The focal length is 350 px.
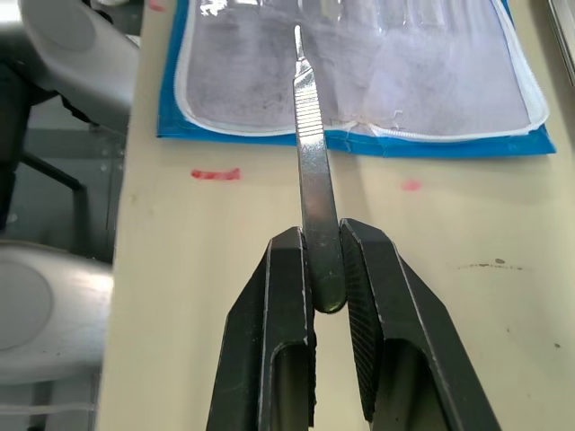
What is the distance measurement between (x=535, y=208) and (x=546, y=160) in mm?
29

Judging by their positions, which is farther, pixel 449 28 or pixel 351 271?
pixel 449 28

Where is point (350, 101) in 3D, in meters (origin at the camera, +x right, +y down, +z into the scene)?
(0.030, -0.054, 0.169)

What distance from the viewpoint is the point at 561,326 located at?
15.1 cm

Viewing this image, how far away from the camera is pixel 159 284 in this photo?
0.140m

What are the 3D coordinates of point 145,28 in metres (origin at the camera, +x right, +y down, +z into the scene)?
(-0.071, -0.092, 0.173)

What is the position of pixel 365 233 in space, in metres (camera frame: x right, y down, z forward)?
(0.018, 0.005, 0.083)

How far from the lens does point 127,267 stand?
14.0 centimetres

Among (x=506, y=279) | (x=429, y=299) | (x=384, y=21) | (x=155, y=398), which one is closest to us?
(x=429, y=299)

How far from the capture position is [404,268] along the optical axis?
0.071 m

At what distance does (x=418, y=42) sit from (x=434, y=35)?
11mm

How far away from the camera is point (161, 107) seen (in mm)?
157

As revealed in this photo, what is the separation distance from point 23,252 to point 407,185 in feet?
0.882

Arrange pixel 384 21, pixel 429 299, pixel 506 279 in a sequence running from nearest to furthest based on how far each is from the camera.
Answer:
pixel 429 299 < pixel 506 279 < pixel 384 21

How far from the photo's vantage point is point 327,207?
0.314 feet

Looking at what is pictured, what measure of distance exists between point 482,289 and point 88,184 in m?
0.933

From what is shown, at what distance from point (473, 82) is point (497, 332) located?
123 millimetres

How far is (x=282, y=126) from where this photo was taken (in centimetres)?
16.0

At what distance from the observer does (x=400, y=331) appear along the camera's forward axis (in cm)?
6.0

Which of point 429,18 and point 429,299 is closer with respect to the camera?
point 429,299

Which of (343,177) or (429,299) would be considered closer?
(429,299)

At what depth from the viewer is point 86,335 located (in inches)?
10.58
